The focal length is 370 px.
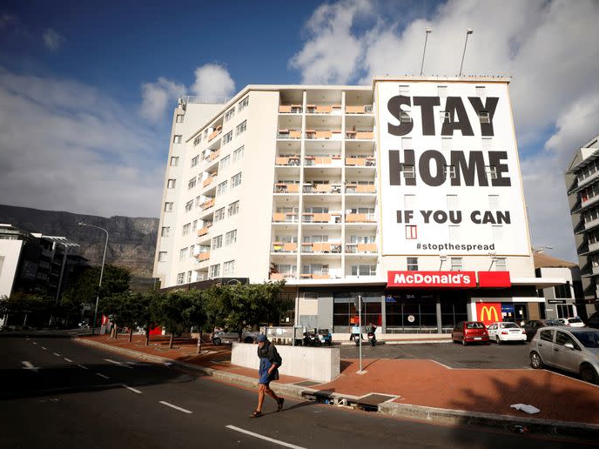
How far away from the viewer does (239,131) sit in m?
45.7

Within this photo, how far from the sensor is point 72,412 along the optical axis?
8811mm

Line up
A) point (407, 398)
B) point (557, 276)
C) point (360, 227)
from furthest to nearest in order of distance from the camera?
point (557, 276) → point (360, 227) → point (407, 398)

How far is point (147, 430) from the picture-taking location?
24.4 feet

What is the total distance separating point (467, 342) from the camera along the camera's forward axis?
973 inches

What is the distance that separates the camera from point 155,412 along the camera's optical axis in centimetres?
907

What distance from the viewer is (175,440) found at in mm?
6763

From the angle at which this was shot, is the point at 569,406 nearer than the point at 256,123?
Yes

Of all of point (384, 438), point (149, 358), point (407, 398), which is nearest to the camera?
point (384, 438)

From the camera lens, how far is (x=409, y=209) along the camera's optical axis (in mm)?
37442

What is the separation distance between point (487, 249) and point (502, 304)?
5425 millimetres

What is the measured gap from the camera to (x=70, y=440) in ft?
21.8

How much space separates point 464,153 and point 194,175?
3585cm

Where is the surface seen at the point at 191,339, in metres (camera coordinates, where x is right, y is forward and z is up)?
(-11.18, 38.56, -11.92)

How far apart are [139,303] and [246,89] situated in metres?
28.3

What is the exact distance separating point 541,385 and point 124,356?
2336 centimetres

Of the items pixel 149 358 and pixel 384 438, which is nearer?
pixel 384 438

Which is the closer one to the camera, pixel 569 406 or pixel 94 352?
pixel 569 406

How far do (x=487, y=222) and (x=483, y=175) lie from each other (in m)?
5.20

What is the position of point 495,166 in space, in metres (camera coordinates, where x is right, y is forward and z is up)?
(21.02, 38.55, 6.21)

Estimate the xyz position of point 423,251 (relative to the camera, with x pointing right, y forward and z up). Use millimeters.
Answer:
(12331, 36059, -2709)

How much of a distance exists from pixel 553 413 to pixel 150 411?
384 inches

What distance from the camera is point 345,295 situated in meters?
36.3
